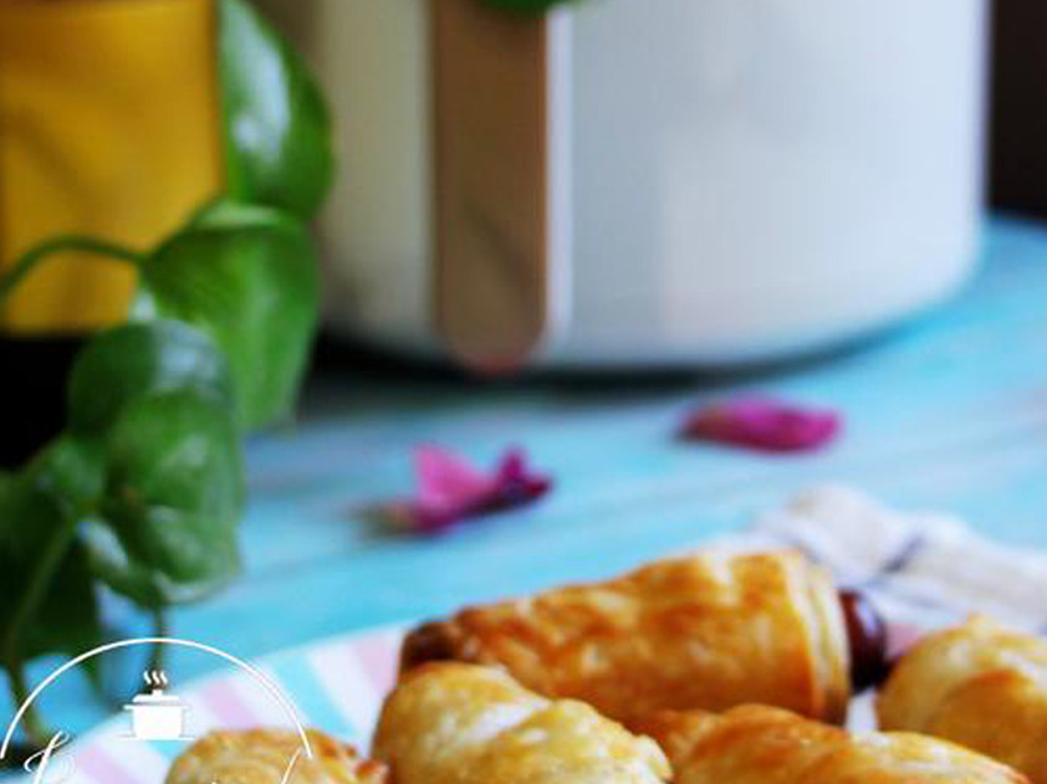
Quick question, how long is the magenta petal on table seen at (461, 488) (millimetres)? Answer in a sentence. Taking its longest dimension, the magenta petal on table seen at (461, 488) measures about 38mm.
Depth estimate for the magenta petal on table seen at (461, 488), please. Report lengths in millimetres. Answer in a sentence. The magenta petal on table seen at (461, 488) sits 801mm from the camera.
